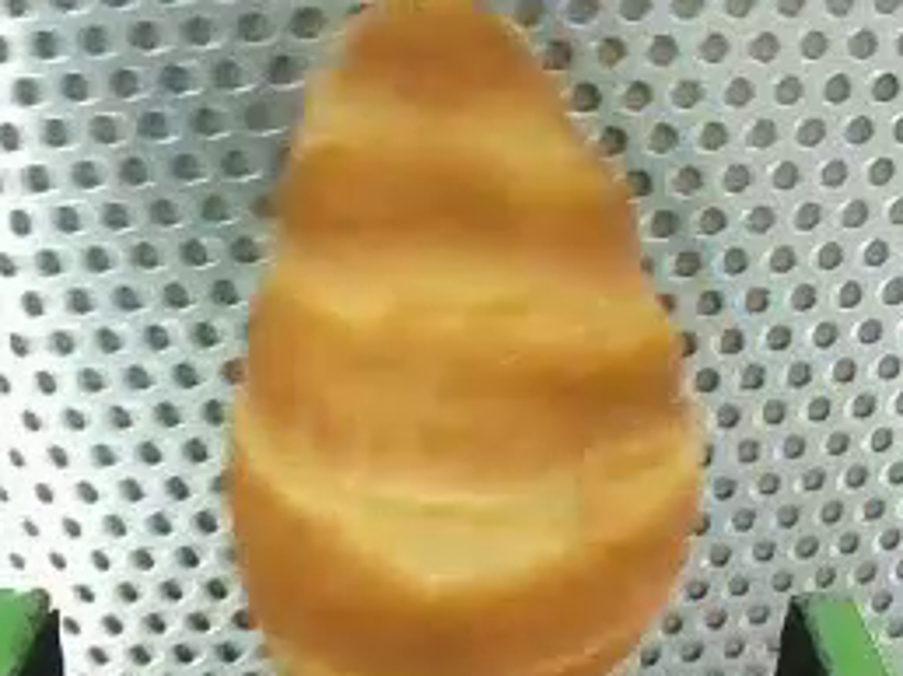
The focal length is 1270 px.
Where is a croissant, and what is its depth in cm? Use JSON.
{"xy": [453, 488], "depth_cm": 15.9}
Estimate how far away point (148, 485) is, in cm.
21.2
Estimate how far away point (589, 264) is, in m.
0.164
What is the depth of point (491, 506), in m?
0.159
